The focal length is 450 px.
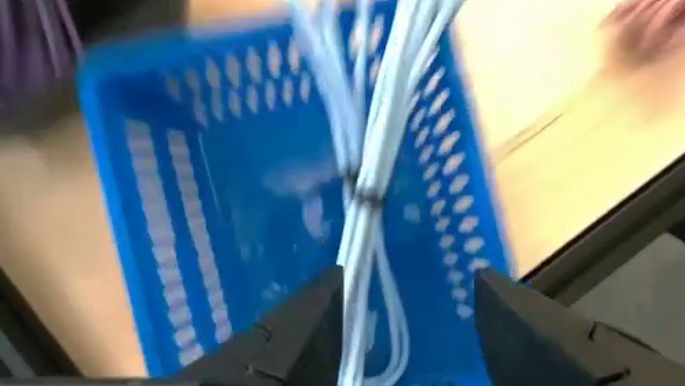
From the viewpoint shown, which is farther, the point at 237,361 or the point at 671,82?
the point at 671,82

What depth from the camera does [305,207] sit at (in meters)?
0.189

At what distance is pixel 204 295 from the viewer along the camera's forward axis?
6.79 inches

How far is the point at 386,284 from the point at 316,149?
6.3 cm

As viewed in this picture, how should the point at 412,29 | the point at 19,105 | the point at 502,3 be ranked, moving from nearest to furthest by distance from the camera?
1. the point at 412,29
2. the point at 19,105
3. the point at 502,3

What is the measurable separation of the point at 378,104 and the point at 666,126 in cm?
14.6

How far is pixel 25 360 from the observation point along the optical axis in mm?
181

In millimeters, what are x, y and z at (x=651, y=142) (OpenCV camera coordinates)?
(141, -23, 195)

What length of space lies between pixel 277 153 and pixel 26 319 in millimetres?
125

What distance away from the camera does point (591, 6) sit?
195mm

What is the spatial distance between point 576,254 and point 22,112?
0.776 ft

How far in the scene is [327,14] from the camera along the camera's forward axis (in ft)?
0.460

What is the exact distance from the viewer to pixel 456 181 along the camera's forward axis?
152mm

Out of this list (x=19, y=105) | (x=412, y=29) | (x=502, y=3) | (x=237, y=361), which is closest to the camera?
(x=237, y=361)

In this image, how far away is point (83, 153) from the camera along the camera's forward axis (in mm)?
192

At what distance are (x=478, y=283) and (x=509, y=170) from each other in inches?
4.45

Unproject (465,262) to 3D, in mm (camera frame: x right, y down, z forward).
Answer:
(46, 26, 163)

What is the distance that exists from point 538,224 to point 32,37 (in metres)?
0.213

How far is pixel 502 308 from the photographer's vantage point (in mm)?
82

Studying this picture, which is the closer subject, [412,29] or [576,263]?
[412,29]

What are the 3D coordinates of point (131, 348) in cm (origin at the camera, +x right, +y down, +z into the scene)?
(-8.9, 6.6, 19.1)

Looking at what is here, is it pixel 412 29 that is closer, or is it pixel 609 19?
pixel 412 29

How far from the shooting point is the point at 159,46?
5.66 inches
